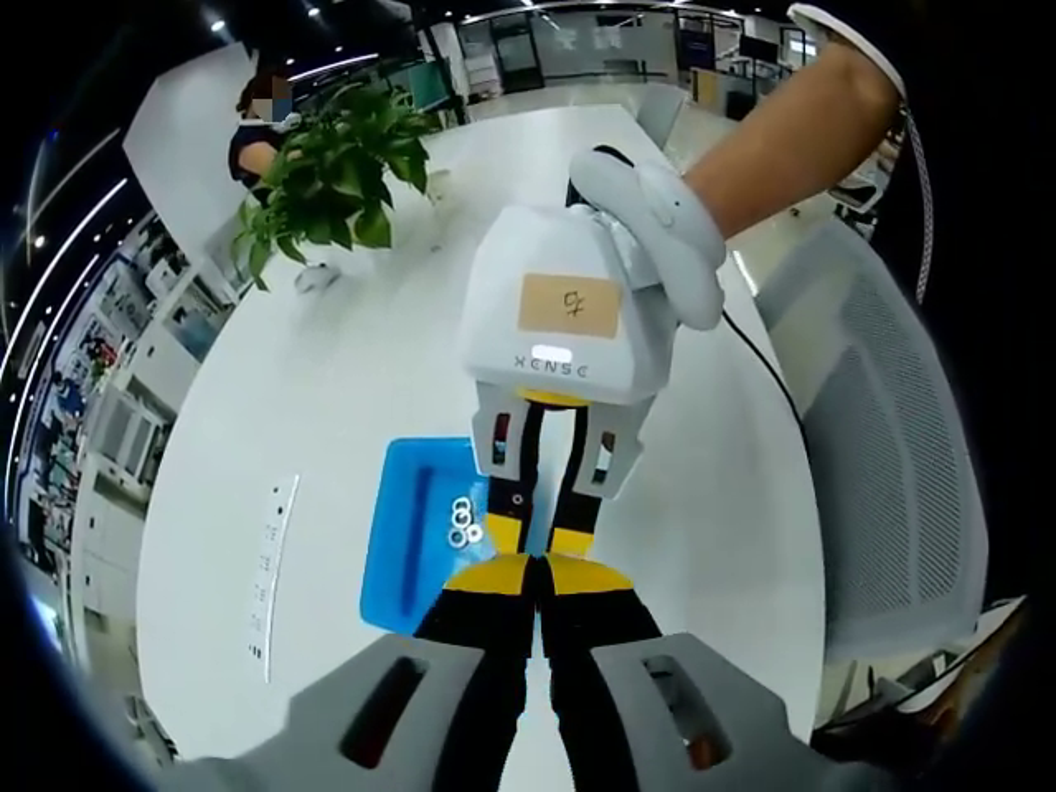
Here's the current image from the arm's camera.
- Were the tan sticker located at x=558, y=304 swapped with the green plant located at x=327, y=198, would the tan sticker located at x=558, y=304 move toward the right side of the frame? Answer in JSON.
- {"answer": "no"}
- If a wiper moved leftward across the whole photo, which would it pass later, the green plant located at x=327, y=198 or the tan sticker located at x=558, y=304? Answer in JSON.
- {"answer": "the green plant"}
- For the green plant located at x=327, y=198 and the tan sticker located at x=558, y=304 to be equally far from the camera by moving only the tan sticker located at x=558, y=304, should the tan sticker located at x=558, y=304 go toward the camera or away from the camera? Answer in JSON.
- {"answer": "away from the camera"}
